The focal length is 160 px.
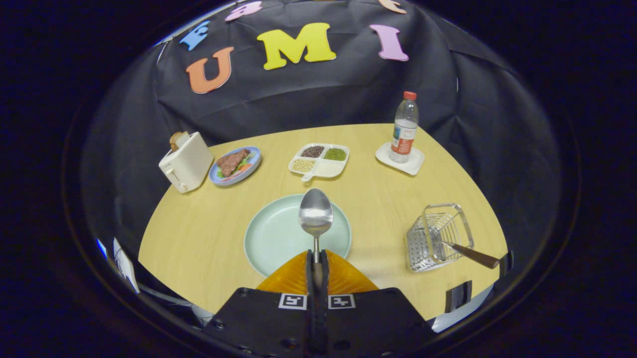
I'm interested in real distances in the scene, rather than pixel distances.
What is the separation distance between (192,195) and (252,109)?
554 millimetres

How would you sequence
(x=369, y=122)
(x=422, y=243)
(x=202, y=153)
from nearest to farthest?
(x=422, y=243), (x=202, y=153), (x=369, y=122)

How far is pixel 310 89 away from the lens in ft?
2.096

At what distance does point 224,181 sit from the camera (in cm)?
41.3

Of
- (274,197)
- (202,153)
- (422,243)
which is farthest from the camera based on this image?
(202,153)

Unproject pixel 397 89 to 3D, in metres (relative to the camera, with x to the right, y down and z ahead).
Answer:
(0.386, -0.558, 0.625)

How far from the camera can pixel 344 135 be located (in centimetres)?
60.2

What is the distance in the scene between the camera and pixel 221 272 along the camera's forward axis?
22.3 cm

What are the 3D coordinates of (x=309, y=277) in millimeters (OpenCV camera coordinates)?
(-9, 73, 89)

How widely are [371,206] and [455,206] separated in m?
0.181

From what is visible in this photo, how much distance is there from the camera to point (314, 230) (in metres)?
0.151

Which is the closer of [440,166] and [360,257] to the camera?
[360,257]

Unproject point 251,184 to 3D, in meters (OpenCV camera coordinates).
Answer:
(-0.204, 0.006, 0.427)

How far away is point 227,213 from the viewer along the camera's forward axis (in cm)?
35.1

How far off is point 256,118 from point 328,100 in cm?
38.3

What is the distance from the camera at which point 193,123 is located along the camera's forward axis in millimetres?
639

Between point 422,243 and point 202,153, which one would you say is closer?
point 422,243

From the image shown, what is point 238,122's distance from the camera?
713 millimetres

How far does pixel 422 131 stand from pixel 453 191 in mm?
388

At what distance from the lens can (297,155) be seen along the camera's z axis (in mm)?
490

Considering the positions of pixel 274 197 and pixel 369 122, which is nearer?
pixel 274 197

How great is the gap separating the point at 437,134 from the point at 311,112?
2.482 ft

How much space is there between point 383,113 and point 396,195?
62.6 cm
